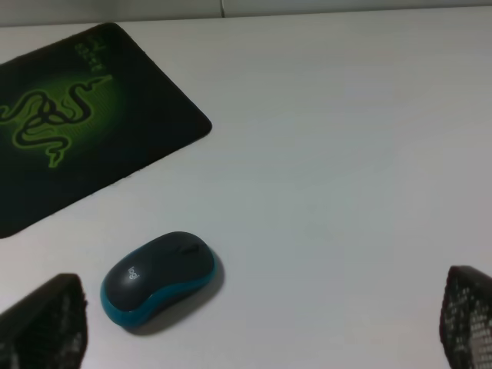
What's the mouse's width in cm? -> 5.4
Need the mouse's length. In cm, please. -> 9.8
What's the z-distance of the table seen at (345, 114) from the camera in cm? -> 51.8
